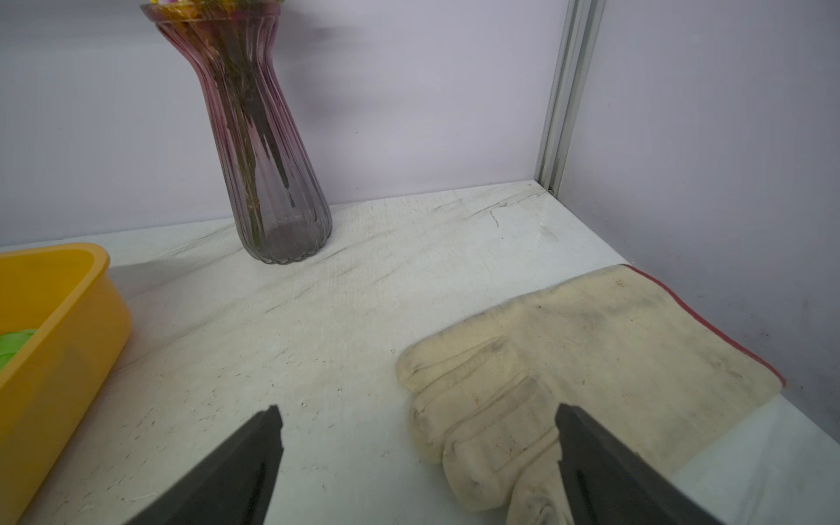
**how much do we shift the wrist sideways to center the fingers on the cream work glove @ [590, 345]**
From here, 136 mm to the right.

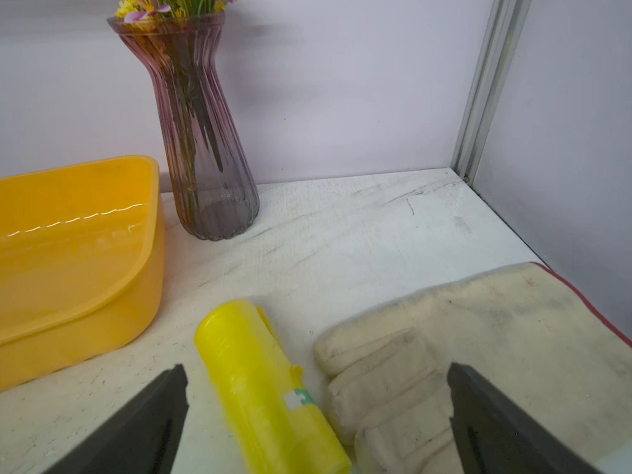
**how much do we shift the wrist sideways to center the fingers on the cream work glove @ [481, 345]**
From here, 135 mm to the right.

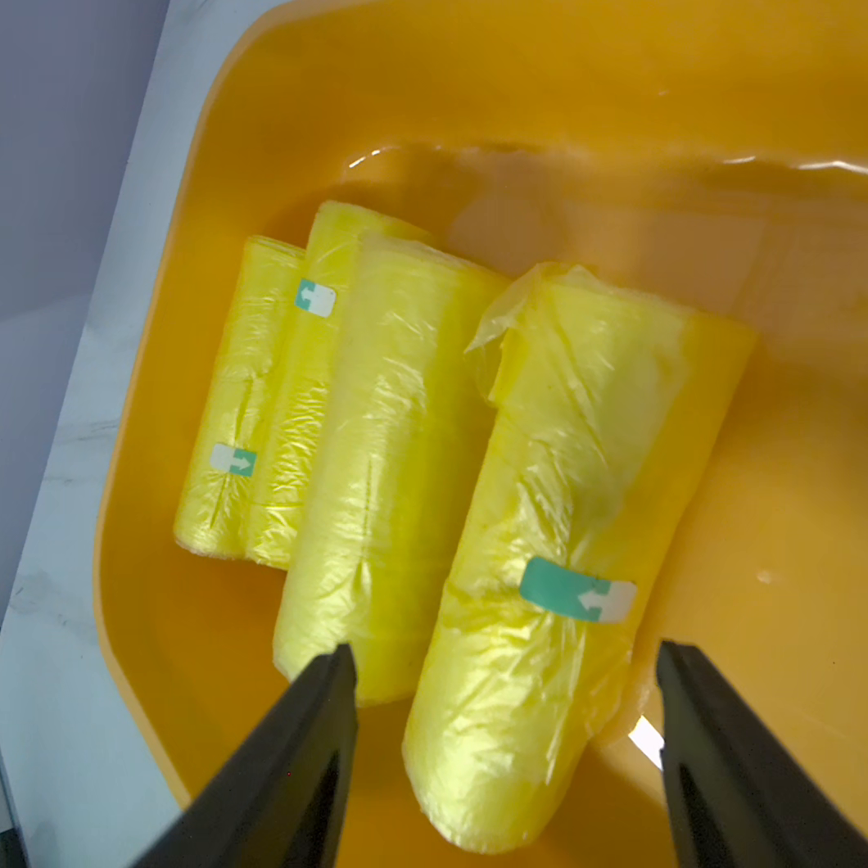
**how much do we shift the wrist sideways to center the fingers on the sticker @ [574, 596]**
From here, 16 mm to the right.

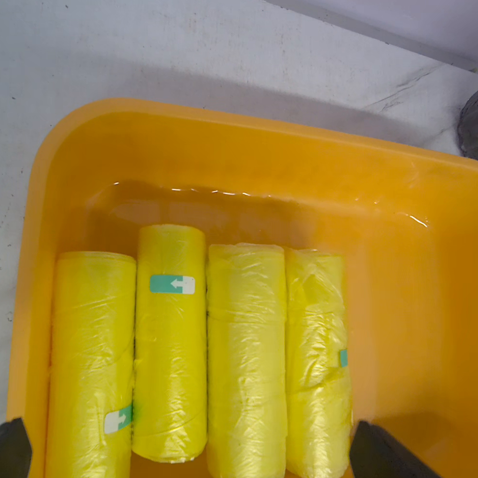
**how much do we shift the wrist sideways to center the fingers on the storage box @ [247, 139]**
From here, 27 mm to the right.

